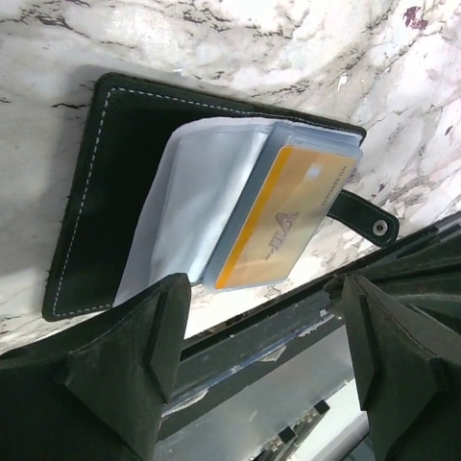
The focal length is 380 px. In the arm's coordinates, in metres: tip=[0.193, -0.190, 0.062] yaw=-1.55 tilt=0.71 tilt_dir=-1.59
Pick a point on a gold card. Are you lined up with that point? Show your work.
Gold card: at (305, 180)
Where the gripper would land if lowered vertically: (210, 226)
Gap right in the image ≈ 0.048 m
Gap up in the image ≈ 0.005 m
Image right, in the arm's axes = (cos(yaw), sin(yaw)) = (cos(-1.55), sin(-1.55)) = (0.021, -1.000)
Image up, in the arm's axes = (-sin(yaw), cos(yaw)) = (1.000, 0.021)
Move = gap right * image right + gap up * image up = 0.048 * (0.021, -1.000) + 0.005 * (1.000, 0.021) = (0.006, -0.048) m
New position = tip + move = (0.193, -0.190) + (0.006, -0.048) = (0.199, -0.238) m
Distance to move = sqrt(0.006^2 + (-0.048)^2) = 0.048 m
Lined up (within 0.02 m)? 0.048 >= 0.02, so no
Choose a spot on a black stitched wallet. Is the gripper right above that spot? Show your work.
Black stitched wallet: at (135, 114)
Where the gripper would land if lowered vertically: (210, 226)
Gap right in the image ≈ -0.015 m
Gap up in the image ≈ 0.062 m
Image right, in the arm's axes = (cos(yaw), sin(yaw)) = (cos(-1.55), sin(-1.55)) = (0.021, -1.000)
Image up, in the arm's axes = (-sin(yaw), cos(yaw)) = (1.000, 0.021)
Move = gap right * image right + gap up * image up = -0.015 * (0.021, -1.000) + 0.062 * (1.000, 0.021) = (0.062, 0.016) m
New position = tip + move = (0.193, -0.190) + (0.062, 0.016) = (0.255, -0.174) m
Distance to move = sqrt(0.062^2 + 0.016^2) = 0.064 m
Lined up (within 0.02 m)? 0.064 >= 0.02, so no
